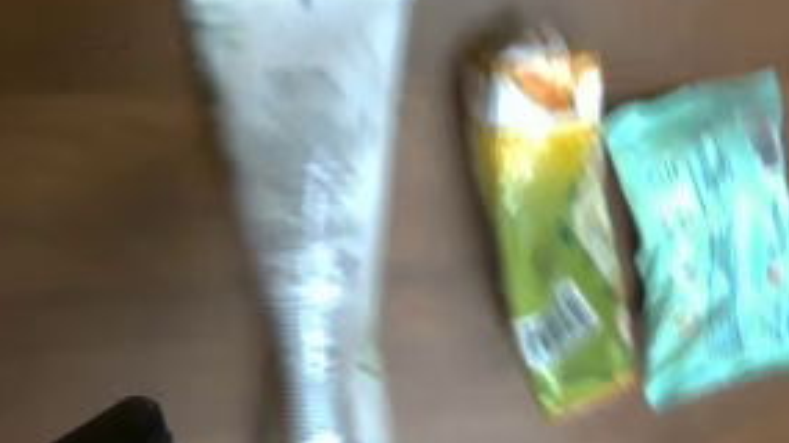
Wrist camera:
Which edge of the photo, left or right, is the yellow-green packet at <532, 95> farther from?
Left
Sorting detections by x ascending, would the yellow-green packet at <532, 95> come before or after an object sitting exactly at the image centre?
After
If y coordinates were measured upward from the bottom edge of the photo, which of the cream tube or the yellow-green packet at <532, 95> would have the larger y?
The cream tube
